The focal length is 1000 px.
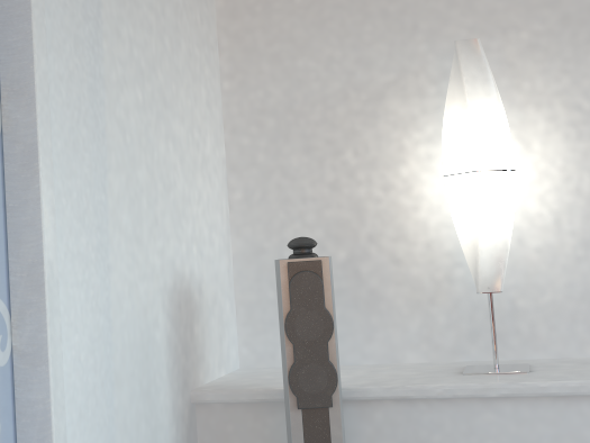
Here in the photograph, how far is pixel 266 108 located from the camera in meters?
4.32

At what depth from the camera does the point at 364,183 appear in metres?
4.22

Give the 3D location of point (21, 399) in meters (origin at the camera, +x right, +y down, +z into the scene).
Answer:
(-0.72, 0.47, 2.62)

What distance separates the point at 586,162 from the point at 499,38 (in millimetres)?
604

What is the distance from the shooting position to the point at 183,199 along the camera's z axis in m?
3.78

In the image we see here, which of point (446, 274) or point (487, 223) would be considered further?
point (446, 274)

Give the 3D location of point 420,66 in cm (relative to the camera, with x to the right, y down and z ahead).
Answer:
(52, -64, 417)

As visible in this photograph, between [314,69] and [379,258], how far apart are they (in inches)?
33.5

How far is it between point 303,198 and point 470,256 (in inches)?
31.8

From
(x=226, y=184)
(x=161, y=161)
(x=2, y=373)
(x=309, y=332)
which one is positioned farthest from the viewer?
(x=226, y=184)

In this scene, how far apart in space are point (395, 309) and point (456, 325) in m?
0.25

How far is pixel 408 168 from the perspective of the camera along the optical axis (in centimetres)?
418

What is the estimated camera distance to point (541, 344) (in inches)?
160

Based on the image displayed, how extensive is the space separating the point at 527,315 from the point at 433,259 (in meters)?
0.43

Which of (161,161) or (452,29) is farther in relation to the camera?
(452,29)

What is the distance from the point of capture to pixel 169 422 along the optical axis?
3.47 metres

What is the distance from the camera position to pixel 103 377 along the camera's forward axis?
2.97 m

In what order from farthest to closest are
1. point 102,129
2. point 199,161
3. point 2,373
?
1. point 199,161
2. point 102,129
3. point 2,373

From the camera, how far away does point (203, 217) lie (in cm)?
400

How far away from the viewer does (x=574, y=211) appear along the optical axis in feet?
13.2

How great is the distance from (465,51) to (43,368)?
6.69 feet

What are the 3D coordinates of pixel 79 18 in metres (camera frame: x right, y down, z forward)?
(-0.66, -0.62, 2.96)

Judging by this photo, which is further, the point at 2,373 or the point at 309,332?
the point at 309,332
